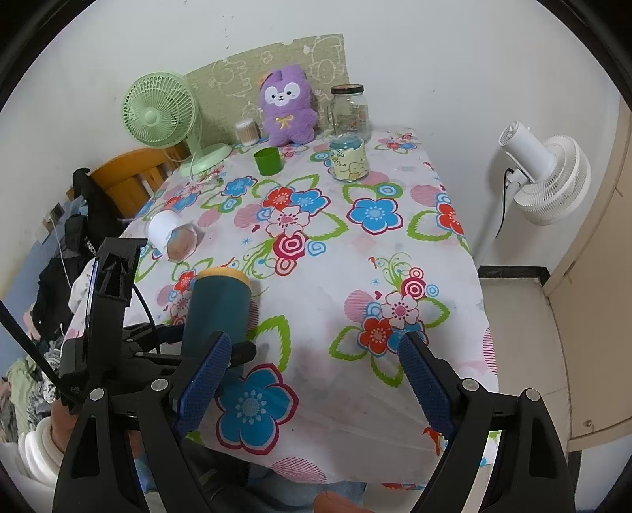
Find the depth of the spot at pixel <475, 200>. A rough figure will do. about 694 millimetres
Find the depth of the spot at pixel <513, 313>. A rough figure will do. about 893 millimetres
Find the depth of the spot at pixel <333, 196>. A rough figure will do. about 383 millimetres
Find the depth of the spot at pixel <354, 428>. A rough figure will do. about 174 millimetres
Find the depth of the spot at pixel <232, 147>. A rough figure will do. about 659 millimetres
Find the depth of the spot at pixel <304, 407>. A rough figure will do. about 194 millimetres
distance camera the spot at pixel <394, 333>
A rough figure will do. about 224 millimetres
